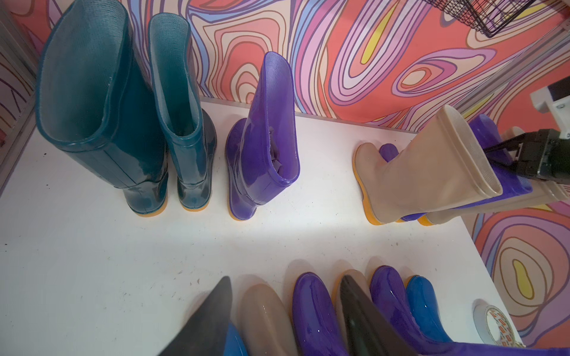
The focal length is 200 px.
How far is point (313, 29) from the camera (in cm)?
46.2
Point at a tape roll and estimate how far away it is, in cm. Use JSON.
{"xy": [495, 331], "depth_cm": 49.2}
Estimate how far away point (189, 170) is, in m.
0.235
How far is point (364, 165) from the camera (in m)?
0.571
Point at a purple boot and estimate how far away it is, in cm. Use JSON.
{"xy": [315, 324], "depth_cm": 33.3}
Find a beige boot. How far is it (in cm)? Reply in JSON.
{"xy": [440, 174], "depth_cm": 36.1}
